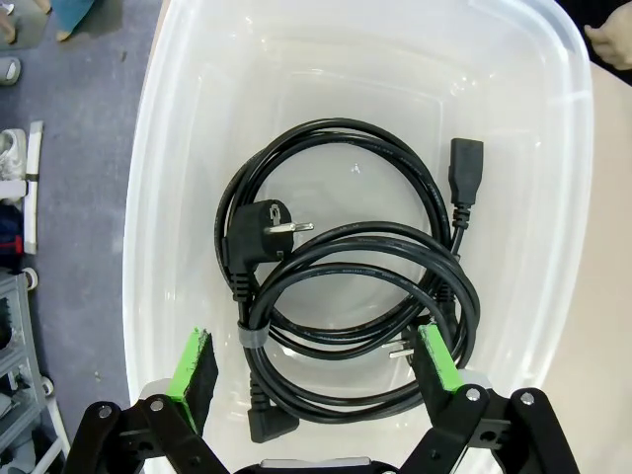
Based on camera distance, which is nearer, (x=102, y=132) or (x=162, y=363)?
(x=162, y=363)

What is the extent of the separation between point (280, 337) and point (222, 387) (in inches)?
3.11

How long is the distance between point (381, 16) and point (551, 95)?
0.109 meters

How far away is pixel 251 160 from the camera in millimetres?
220

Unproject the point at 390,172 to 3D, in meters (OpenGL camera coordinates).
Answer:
(0.052, 0.050, -0.241)

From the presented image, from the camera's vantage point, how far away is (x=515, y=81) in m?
0.183

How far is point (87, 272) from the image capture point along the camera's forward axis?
110.8 cm

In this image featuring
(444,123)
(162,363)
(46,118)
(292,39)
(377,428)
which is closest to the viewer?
(162,363)

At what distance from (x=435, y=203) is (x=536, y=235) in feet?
0.244

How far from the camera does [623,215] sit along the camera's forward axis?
0.896 ft

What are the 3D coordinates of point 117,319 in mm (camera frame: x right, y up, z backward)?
(-713, -270, -1140)

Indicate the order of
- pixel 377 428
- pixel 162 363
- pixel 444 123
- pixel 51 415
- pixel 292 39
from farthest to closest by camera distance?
pixel 51 415, pixel 377 428, pixel 444 123, pixel 292 39, pixel 162 363

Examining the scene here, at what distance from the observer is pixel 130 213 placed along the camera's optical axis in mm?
130

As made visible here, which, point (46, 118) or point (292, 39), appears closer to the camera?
point (292, 39)

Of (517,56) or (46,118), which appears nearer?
(517,56)

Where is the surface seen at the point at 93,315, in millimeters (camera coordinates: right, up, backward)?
(-820, -262, -1135)

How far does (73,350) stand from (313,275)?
1.409 m

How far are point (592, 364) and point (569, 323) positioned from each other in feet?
0.272

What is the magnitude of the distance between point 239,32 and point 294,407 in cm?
24.1

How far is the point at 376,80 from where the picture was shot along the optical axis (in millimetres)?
227

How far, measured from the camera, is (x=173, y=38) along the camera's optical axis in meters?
0.123

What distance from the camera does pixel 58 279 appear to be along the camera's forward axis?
3.633ft

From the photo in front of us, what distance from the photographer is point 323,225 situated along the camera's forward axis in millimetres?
245
